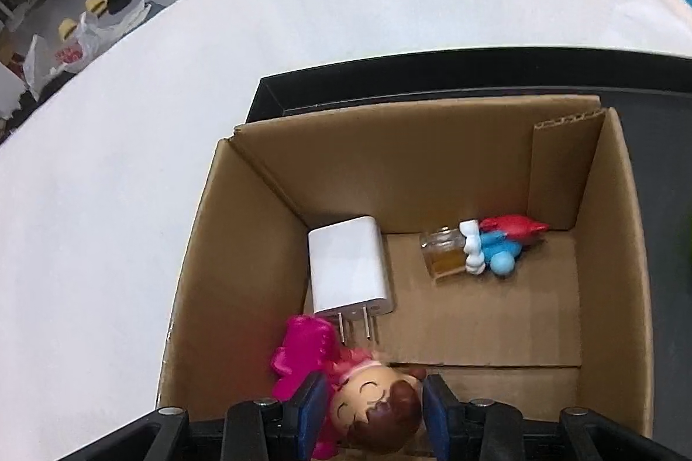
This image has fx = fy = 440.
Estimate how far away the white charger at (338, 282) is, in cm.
19.7
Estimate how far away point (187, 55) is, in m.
0.320
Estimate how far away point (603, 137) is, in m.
0.126
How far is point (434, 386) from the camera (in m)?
0.121
